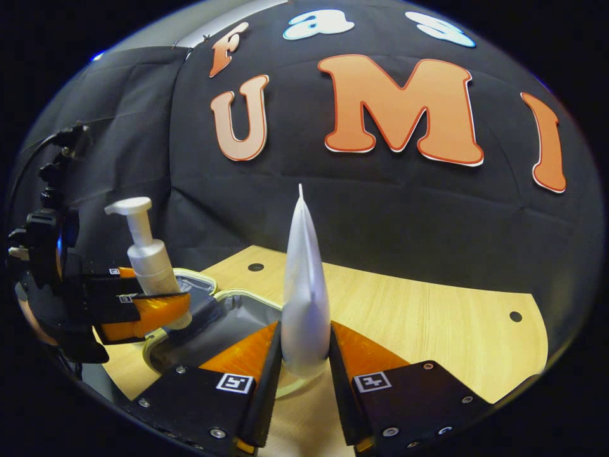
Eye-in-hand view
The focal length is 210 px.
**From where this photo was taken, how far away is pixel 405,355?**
Approximately 28.7 cm

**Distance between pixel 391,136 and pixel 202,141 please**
Approximately 63.5 cm

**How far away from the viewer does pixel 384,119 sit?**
Approximately 35.1 cm

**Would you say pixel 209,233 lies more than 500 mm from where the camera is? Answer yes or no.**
Yes

